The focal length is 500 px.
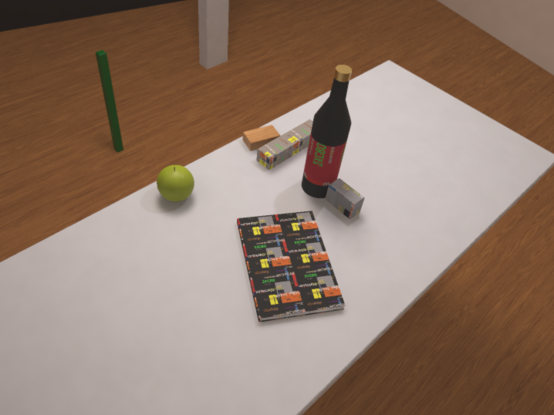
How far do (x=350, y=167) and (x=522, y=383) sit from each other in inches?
48.24

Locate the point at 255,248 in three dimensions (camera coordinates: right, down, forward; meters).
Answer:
(-0.041, 0.081, 0.974)

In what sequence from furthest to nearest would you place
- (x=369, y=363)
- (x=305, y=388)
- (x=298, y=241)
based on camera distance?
(x=369, y=363) > (x=298, y=241) > (x=305, y=388)

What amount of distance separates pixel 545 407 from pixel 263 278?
56.03 inches

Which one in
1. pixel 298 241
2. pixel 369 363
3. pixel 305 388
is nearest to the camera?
pixel 305 388

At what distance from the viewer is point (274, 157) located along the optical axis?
1132mm

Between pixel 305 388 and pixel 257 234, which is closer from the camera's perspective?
pixel 305 388

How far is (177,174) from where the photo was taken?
39.85 inches

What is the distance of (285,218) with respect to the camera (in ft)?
3.395

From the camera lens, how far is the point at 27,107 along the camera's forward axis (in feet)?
8.564

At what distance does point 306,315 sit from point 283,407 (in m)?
0.174

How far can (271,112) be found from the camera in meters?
2.787

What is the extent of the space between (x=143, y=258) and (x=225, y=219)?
0.185 meters

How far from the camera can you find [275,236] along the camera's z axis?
1.000 meters

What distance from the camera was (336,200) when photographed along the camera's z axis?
107.4 centimetres

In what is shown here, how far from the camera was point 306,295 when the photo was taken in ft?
2.994

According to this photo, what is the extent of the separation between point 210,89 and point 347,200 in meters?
2.021

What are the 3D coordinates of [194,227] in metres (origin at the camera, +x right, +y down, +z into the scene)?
(-0.167, 0.040, 1.014)

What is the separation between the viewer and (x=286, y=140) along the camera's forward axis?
1.171 meters

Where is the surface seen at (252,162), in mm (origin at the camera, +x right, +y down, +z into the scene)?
(-56, -105, 1162)

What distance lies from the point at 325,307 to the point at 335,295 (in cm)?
3.4

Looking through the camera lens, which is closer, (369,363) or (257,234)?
(257,234)
